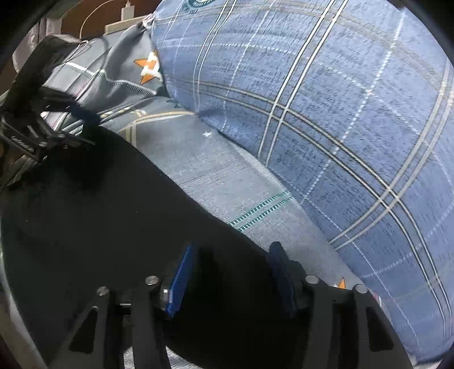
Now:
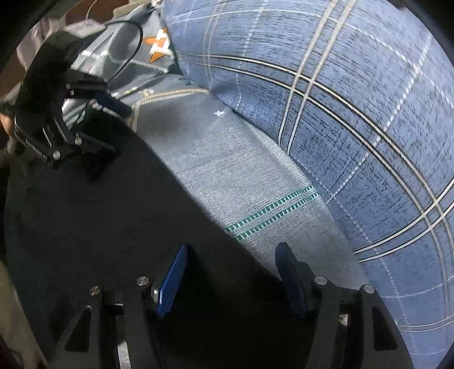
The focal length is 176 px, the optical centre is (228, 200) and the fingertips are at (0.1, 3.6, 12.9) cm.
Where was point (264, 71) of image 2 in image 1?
[247, 100]
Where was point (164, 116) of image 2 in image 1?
[161, 136]
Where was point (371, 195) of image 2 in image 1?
[335, 191]
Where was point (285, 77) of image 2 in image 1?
[264, 105]
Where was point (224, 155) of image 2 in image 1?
[216, 169]
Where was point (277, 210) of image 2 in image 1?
[262, 210]
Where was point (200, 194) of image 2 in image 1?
[201, 200]
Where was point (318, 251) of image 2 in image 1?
[298, 240]
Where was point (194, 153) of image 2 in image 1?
[192, 168]
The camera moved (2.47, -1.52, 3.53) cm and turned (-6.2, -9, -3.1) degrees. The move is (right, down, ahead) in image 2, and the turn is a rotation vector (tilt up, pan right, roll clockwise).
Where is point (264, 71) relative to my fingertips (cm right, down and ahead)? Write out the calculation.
Match in image 1: (247, 100)
Lens distortion: too large to triangulate
Depth ≈ 14.0 cm
Right of the camera ≈ 3.6 cm
Down from the camera ≈ -13.0 cm
Offset = (right, down, depth) - fingertips = (3.6, -13.0, 14.0) - (0.1, 3.6, 12.9) = (3.5, -16.6, 1.1) cm
Would closing now pinch that exact spot? no
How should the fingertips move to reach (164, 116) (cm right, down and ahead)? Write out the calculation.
Match in image 1: (161, 136)
Lens distortion: significant, but it mostly cancels in the depth
Without the rotation = (161, 136) rotated by (6.2, 9, 3.1) degrees = (193, 114)
Parallax in x = 193 - 164 = 29 px
Pixels from centre = 193 - 228 = -35 px
Depth = (focal length · move right - pixels from centre · move ahead) / parallax = (176 · 2.47 - (-35) · 3.53) / 29 = (434.72 - (-123.55)) / 29 = 558.27 / 29 = 19.3 cm
Right of the camera ≈ -8.1 cm
Down from the camera ≈ -10.5 cm
Offset = (right, down, depth) - fingertips = (-8.1, -10.5, 19.3) - (0.1, 3.6, 12.9) = (-8.2, -14.1, 6.4) cm
Would closing now pinch that exact spot? no
